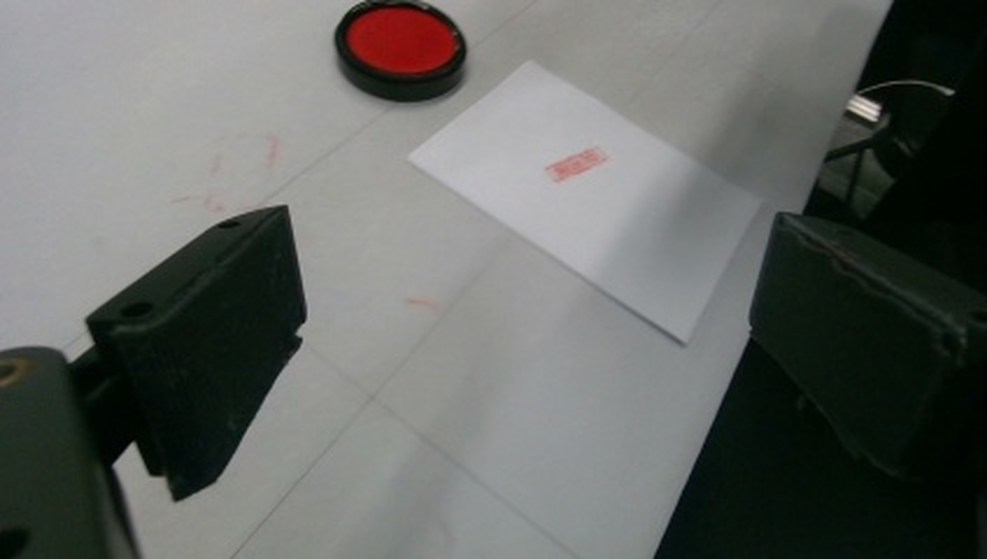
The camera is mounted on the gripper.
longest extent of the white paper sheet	14.8 centimeters
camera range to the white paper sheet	24.8 centimeters
